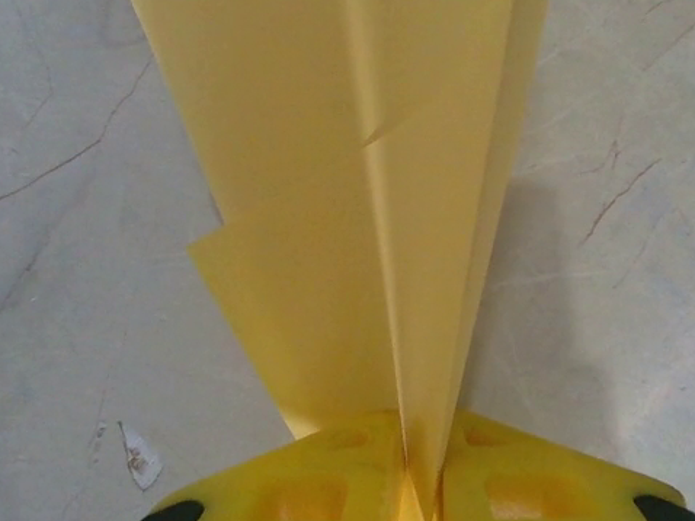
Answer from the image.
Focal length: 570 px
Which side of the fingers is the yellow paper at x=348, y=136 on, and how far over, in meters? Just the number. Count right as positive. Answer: -0.011
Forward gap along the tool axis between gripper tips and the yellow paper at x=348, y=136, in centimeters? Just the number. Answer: 2.4
